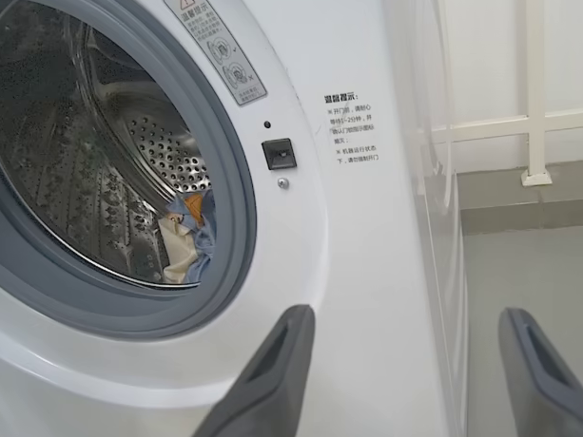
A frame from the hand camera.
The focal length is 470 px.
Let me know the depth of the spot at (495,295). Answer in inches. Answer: 33.1
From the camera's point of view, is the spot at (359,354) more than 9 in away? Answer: yes
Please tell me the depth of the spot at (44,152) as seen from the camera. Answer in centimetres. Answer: 65.0
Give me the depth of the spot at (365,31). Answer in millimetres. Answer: 281
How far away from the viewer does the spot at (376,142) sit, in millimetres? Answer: 309
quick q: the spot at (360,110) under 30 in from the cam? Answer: yes
